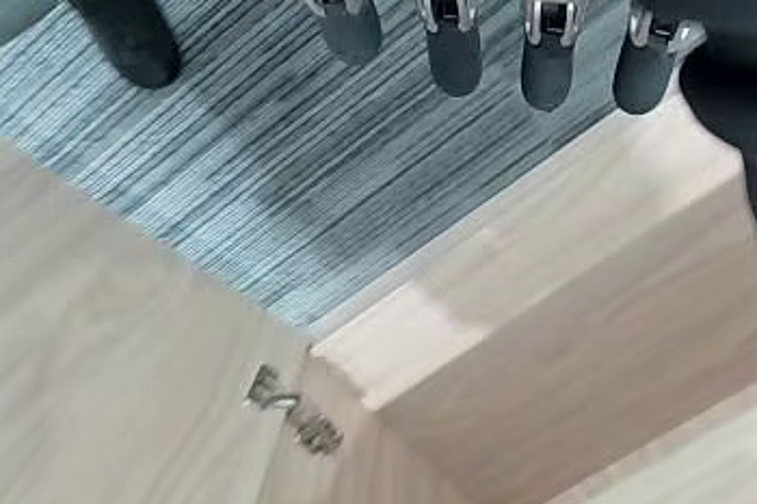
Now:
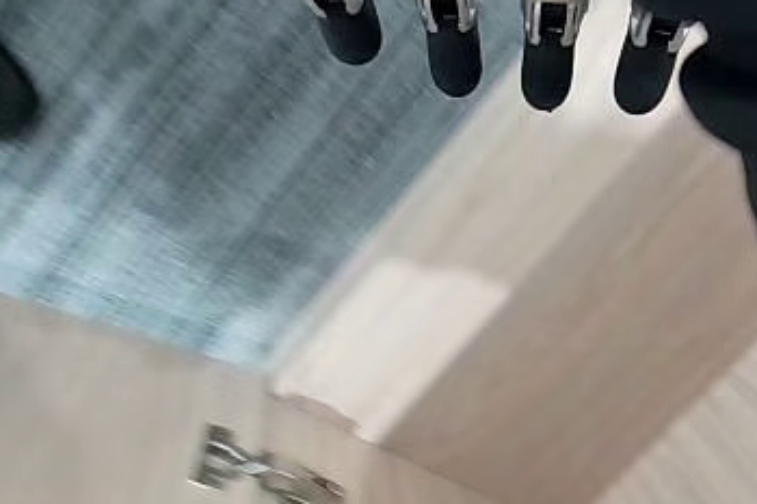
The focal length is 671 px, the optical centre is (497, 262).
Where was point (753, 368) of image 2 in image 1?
[680, 436]
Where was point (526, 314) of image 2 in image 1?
[509, 346]
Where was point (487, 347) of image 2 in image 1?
[474, 362]
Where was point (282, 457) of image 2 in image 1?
[306, 400]
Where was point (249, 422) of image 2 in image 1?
[290, 369]
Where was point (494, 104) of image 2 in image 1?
[527, 184]
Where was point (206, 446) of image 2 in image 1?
[257, 378]
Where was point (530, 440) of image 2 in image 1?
[491, 442]
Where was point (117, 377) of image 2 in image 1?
[209, 313]
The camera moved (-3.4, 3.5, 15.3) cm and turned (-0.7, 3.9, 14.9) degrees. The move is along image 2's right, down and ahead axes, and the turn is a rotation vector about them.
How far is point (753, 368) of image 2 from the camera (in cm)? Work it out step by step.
Match in image 1: (680, 436)
Lens distortion: small
Without the rotation = (680, 436) rotated by (0.7, -3.9, -14.9) degrees = (668, 378)
Disparity in x = 668 - 753 = -85 px
Pixels from centre = 668 - 497 = 171 px
Depth = (focal length * move right - pixels from centre * move ahead) / disparity = (671 * (-3.4) - 171 * 15.3) / (-85) = (-2281.4 - 2616.3) / (-85) = -4897.7 / (-85) = 57.6 cm
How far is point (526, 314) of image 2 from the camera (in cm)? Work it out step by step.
Match in image 1: (509, 346)
Lens distortion: small
Without the rotation = (509, 346) rotated by (0.7, -3.9, -14.9) degrees = (484, 338)
Disparity in x = 484 - 526 = -42 px
Pixels from centre = 484 - 497 = -13 px
Depth = (focal length * move right - pixels from centre * move ahead) / disparity = (671 * (-3.4) - (-13) * 15.3) / (-42) = (-2281.4 - (-198.9)) / (-42) = -2082.5 / (-42) = 49.6 cm
